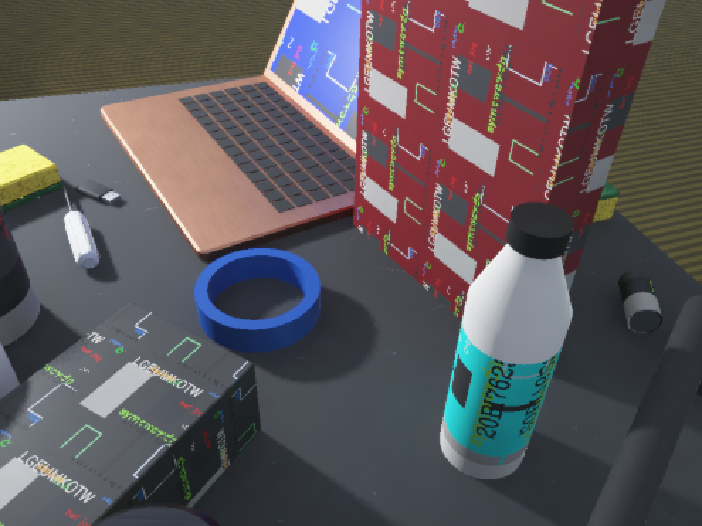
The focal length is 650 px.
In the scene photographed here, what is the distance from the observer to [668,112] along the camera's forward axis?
7.440 feet

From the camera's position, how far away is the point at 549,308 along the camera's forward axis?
31.6 cm

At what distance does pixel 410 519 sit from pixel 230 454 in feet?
0.383

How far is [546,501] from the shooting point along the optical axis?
387 mm

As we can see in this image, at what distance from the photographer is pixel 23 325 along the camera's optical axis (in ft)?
1.565

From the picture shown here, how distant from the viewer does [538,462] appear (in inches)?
16.07

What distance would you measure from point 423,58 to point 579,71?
13.0cm

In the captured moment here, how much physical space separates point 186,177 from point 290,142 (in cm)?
12.2

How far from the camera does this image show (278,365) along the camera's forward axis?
1.538 ft

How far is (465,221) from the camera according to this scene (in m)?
0.463

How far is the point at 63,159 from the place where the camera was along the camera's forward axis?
681 mm

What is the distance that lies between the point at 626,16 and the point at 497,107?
0.090 meters

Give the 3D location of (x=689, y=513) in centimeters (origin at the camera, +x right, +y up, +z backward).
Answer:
(20.8, -15.4, -38.2)

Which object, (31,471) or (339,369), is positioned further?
(339,369)

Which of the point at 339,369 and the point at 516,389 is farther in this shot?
the point at 339,369

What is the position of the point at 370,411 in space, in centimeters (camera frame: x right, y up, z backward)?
(1.4, -10.2, -43.7)

